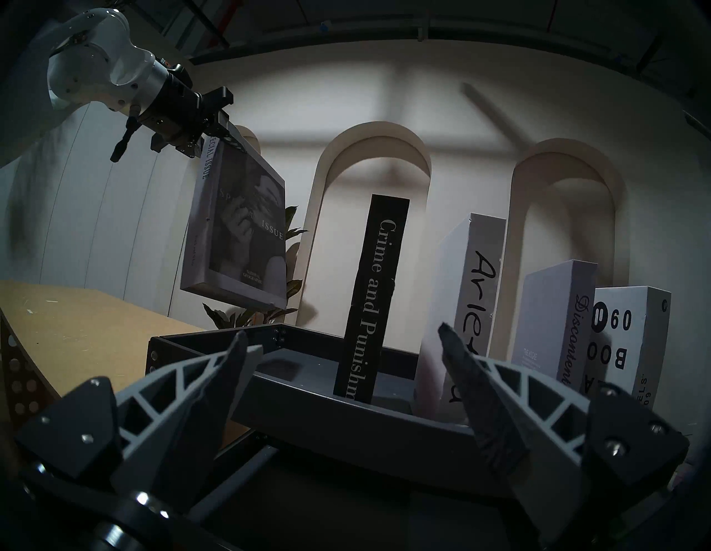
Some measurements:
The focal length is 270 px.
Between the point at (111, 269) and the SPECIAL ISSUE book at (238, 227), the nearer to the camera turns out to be the SPECIAL ISSUE book at (238, 227).
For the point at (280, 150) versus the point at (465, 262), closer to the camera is the point at (465, 262).
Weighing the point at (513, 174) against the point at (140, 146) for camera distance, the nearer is the point at (513, 174).
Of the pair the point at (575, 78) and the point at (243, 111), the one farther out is the point at (243, 111).
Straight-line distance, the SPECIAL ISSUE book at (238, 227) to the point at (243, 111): 233 centimetres.
